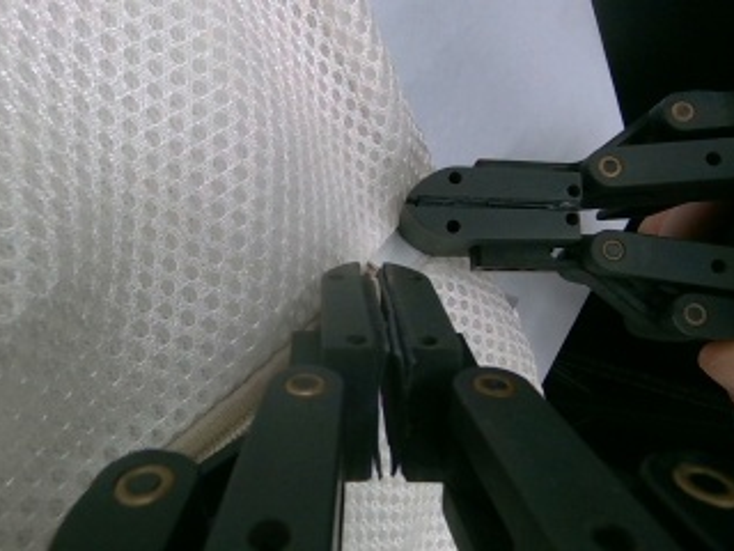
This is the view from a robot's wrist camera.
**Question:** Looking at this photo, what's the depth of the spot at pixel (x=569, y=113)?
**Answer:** About 23.9 centimetres.

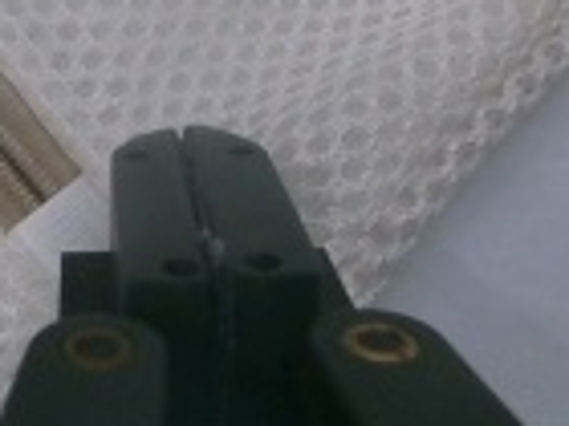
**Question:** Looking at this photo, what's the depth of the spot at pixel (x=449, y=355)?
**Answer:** About 6.8 centimetres.

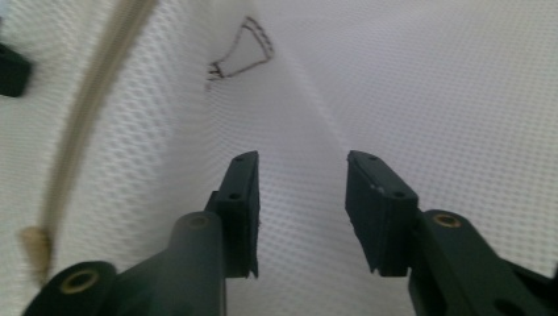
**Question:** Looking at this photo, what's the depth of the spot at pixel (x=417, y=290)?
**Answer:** About 6.8 centimetres.

